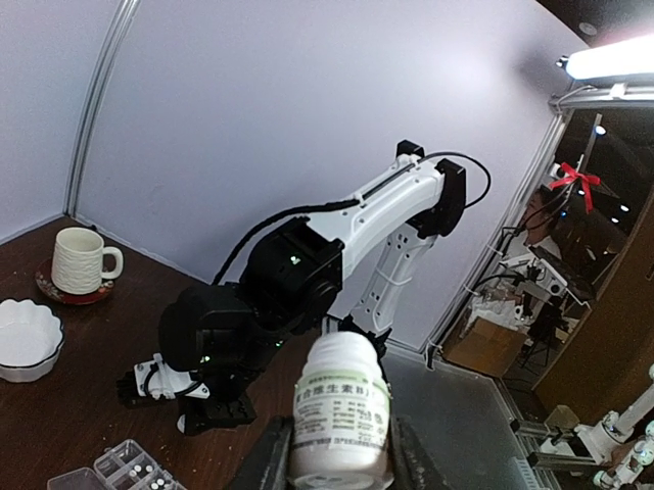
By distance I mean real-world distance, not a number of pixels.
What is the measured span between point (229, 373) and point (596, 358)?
2.87 metres

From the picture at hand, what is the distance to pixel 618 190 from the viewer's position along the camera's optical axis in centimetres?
304.3

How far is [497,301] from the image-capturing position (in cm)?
82.1

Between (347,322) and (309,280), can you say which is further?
(347,322)

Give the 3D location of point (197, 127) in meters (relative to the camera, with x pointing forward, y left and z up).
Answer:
(0.678, 0.305, 0.282)

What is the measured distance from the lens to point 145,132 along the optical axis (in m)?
0.68

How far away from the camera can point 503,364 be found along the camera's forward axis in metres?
0.88

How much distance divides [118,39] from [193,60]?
0.22 meters

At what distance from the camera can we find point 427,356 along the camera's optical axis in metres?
0.84

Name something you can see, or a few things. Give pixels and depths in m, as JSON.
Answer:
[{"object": "white bottle", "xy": [340, 402], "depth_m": 0.084}]

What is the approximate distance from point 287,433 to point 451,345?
33.80 inches

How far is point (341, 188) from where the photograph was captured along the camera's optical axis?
72.6 centimetres

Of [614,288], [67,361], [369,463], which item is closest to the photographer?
[369,463]

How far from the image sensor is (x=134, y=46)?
1.986ft

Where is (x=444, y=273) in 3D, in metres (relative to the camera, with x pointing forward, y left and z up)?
(0.796, -0.257, -0.042)

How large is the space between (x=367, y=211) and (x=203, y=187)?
519 millimetres

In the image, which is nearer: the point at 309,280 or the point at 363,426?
the point at 363,426

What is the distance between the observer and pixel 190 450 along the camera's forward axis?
1.195 feet
